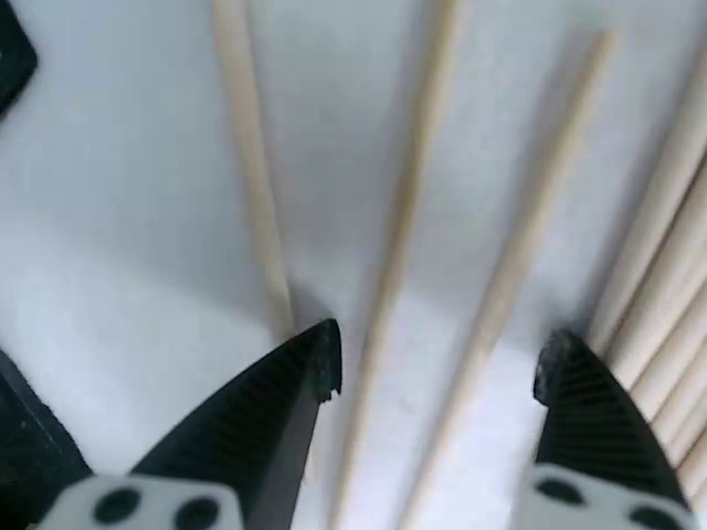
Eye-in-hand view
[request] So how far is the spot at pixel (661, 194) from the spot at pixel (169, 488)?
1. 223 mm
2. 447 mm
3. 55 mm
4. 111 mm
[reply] 4
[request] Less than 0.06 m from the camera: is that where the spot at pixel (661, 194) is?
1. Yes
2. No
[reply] 2
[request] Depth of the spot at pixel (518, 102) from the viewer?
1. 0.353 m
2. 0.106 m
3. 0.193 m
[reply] 2
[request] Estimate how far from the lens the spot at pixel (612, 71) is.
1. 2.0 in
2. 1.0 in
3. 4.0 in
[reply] 3
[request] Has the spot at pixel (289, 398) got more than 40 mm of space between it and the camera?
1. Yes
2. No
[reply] 1
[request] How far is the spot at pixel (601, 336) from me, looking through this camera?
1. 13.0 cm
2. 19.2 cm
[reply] 1
